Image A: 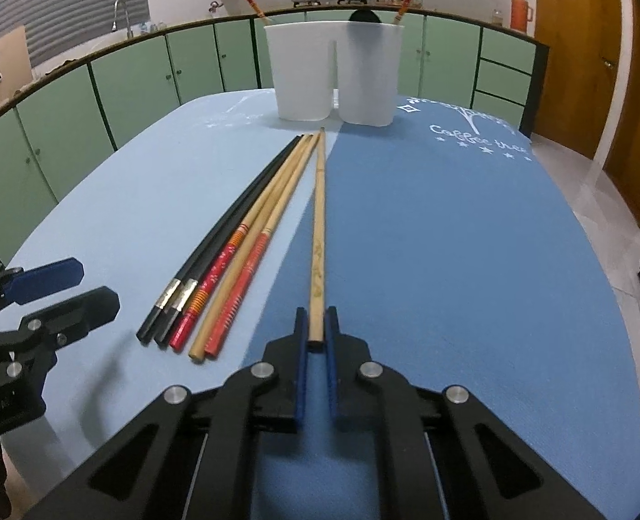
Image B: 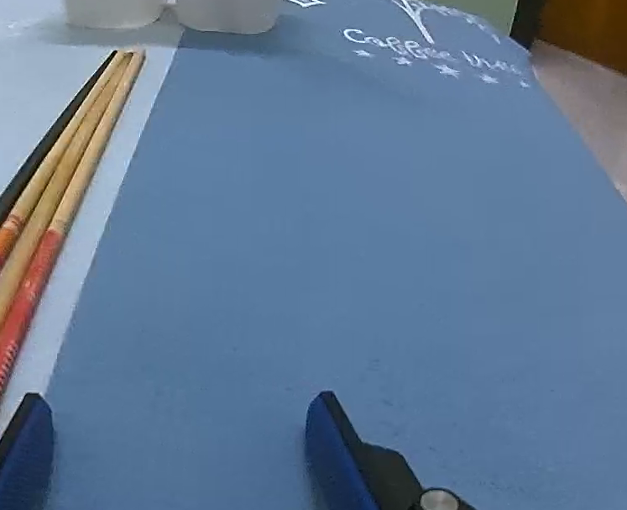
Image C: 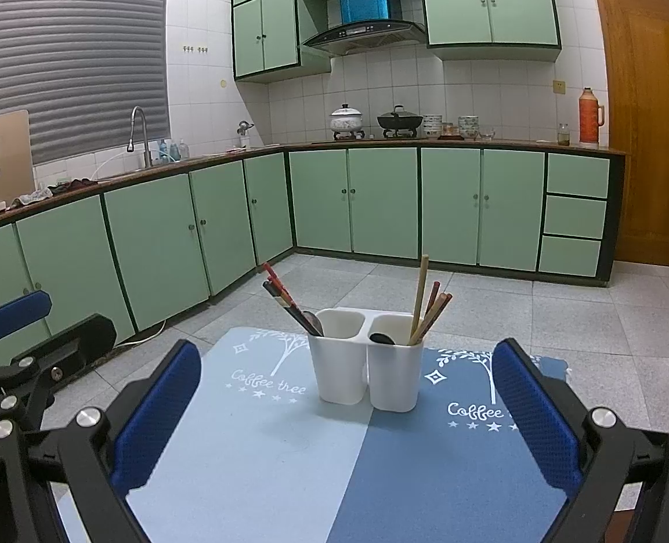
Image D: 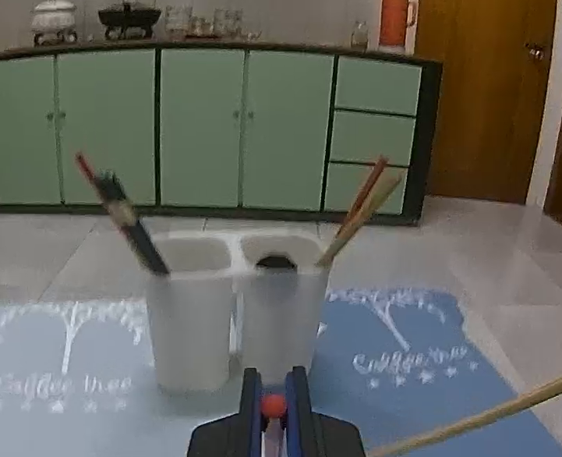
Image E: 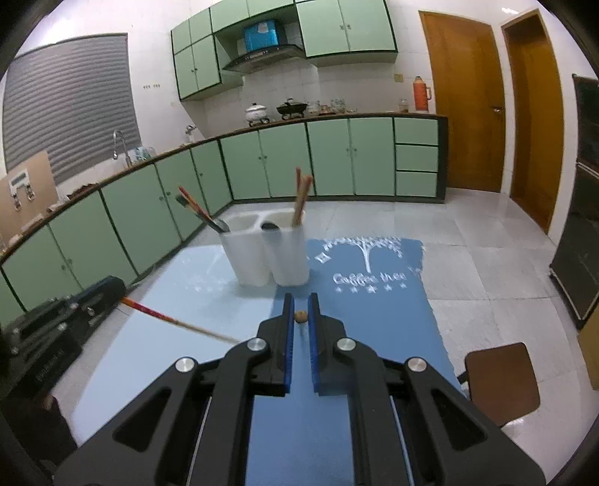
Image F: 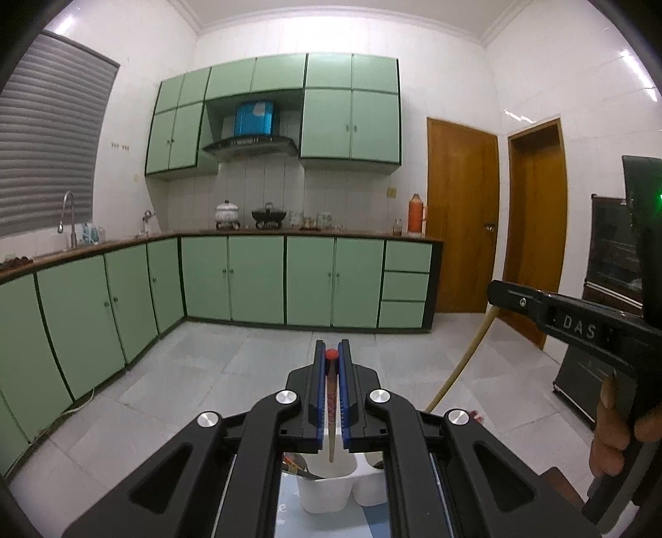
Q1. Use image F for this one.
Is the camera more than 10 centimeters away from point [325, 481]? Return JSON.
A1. {"value": true}

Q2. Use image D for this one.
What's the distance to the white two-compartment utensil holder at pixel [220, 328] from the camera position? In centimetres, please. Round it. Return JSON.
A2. {"value_cm": 38}

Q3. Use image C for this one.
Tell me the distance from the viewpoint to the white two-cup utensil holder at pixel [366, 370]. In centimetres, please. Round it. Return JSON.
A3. {"value_cm": 47}

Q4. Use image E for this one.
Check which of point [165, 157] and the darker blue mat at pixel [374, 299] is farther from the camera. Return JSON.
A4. {"value": "point [165, 157]"}

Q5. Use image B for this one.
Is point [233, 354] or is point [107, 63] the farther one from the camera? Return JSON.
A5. {"value": "point [107, 63]"}

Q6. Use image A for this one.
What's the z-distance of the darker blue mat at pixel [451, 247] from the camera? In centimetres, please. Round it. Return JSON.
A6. {"value_cm": 16}

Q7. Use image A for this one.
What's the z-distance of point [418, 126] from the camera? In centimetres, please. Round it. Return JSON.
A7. {"value_cm": 29}

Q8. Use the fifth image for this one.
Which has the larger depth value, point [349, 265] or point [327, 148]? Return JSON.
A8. {"value": "point [327, 148]"}

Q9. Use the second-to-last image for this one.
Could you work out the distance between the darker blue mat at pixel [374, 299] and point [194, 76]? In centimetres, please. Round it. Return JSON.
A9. {"value_cm": 275}

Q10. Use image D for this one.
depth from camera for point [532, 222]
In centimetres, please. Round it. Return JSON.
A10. {"value_cm": 248}

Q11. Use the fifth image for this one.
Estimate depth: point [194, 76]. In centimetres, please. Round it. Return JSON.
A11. {"value_cm": 182}

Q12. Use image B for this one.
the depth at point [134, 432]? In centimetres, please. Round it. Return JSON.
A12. {"value_cm": 12}

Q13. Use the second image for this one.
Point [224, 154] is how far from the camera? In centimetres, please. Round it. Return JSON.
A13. {"value_cm": 20}

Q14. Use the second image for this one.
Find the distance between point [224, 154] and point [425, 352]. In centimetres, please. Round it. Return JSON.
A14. {"value_cm": 11}

